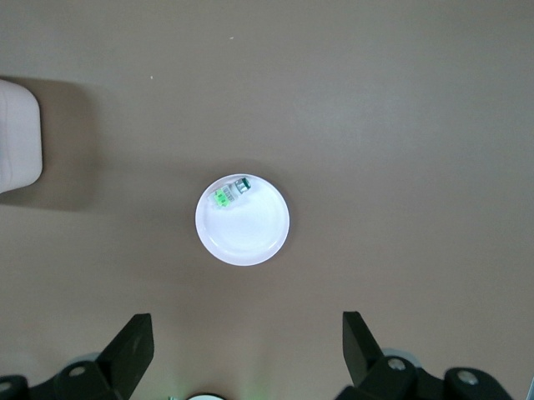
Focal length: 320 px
What's the actual width across the pink plate near (246, 237)? Answer in a sentence. Answer: Width-wise, the pink plate near (246, 237) comes in at 186 mm.
Based on this photo, what's the distance between the pink plate near (246, 237) and the box near (17, 133)? Answer in a sentence. Answer: From the pink plate near (246, 237) to the box near (17, 133) it is 452 mm.
how far away is the pink plate near (246, 237) from the camera in this shot
Answer in a sentence. Answer: The camera's distance to the pink plate near (246, 237) comes out to 652 mm.
